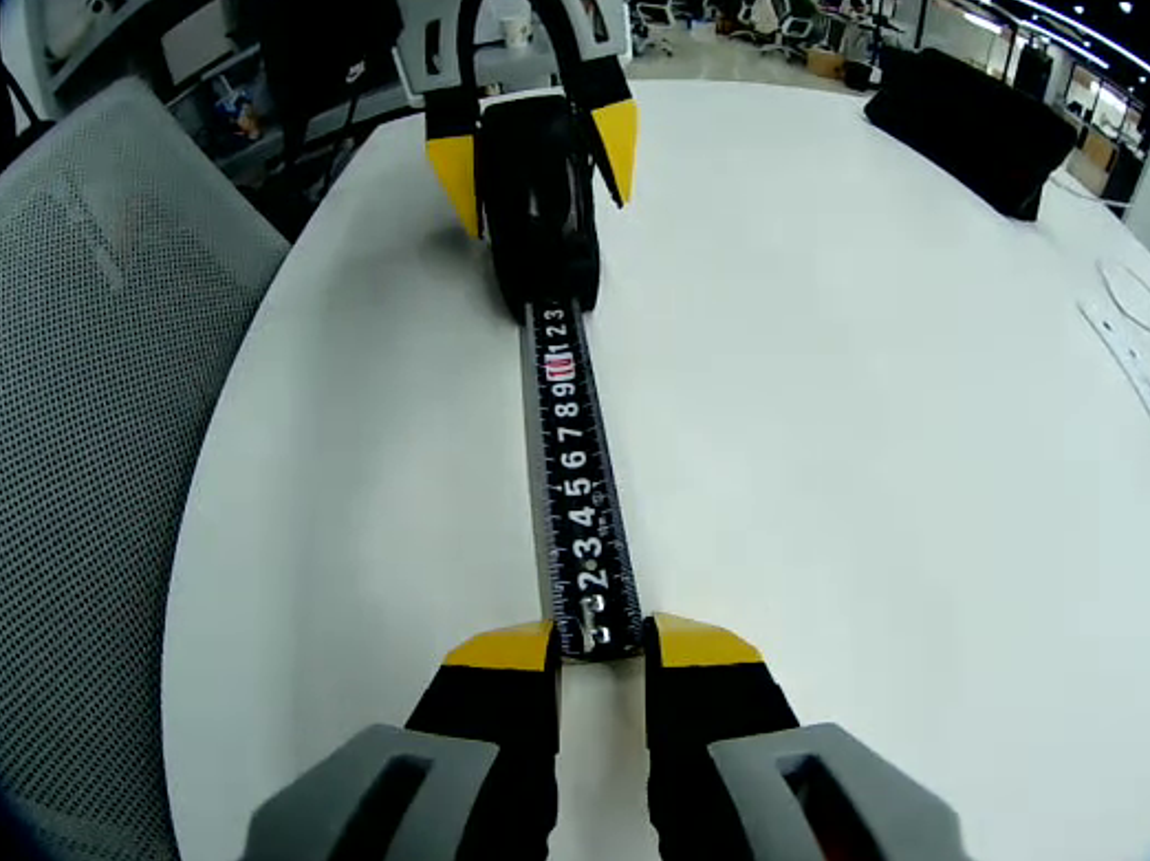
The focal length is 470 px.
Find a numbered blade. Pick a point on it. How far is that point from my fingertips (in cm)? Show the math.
Where the fingertips would meet: pixel (603, 616), depth ≈ 12.5 cm
Numbered blade: pixel (598, 619), depth ≈ 11.9 cm
Ahead = object depth - fingertip depth = 11.9 - 12.5 = -0.6 cm
Right of the fingertips ≈ -0.2 cm
Down from the fingertips ≈ -0.2 cm
Distance = sqrt(ahead^2 + right^2 + down^2) = sqrt((-0.6)^2 + (-0.2)^2 + (-0.2)^2) = 0.7 cm
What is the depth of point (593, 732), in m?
0.106
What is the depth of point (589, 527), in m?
0.136
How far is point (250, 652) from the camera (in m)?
0.116
